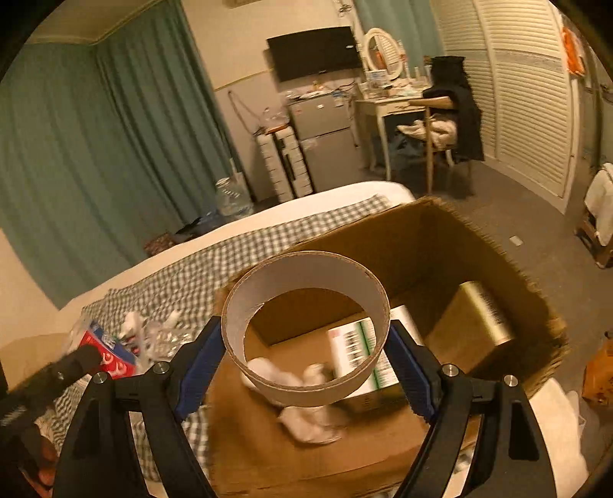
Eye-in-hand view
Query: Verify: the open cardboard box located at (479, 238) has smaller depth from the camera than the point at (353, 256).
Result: Yes
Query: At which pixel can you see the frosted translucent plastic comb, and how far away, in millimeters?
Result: Not in view
